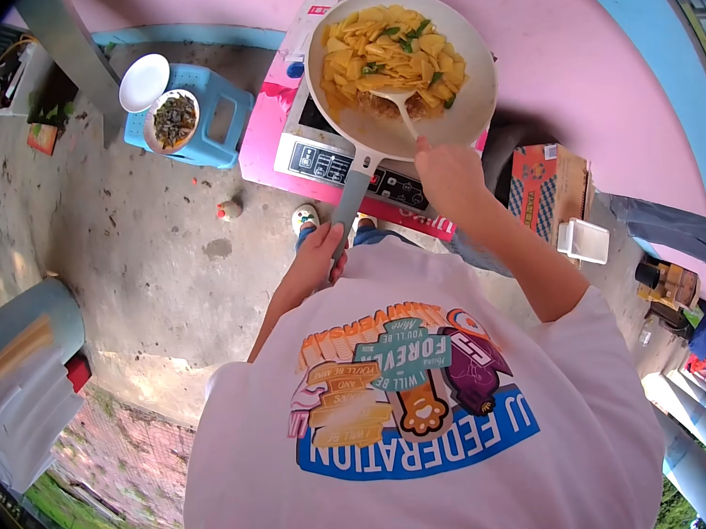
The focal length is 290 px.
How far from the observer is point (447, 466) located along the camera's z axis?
150 mm

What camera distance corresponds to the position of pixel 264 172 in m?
0.591

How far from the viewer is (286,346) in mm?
300

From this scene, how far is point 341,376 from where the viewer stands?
0.232 meters

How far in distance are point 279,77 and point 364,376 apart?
605 mm

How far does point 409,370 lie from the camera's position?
8.77 inches

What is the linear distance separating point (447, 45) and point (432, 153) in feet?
1.082

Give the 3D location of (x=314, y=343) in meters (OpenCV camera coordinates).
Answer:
(-0.038, 0.077, 0.274)

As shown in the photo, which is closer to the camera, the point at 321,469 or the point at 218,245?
the point at 321,469

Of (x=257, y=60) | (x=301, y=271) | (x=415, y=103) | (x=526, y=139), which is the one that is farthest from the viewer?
(x=257, y=60)

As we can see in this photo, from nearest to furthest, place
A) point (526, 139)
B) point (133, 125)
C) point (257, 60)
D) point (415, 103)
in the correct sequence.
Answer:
point (415, 103) → point (133, 125) → point (526, 139) → point (257, 60)

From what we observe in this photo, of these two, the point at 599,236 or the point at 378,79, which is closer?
the point at 378,79

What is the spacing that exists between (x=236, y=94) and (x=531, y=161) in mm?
1097

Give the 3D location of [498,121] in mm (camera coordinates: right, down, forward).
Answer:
(532, -532, 871)

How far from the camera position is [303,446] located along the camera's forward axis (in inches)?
7.11

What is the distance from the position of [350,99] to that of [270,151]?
22.0cm

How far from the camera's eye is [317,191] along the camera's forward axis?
60.4 centimetres

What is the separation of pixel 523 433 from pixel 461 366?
75 millimetres

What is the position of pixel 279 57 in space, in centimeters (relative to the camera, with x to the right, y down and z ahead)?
(-16.6, -45.5, 50.0)

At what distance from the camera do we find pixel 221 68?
105.5 centimetres

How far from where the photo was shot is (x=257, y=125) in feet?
1.797

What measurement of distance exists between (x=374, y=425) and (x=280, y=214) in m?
1.226

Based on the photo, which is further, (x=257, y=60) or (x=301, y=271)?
(x=257, y=60)
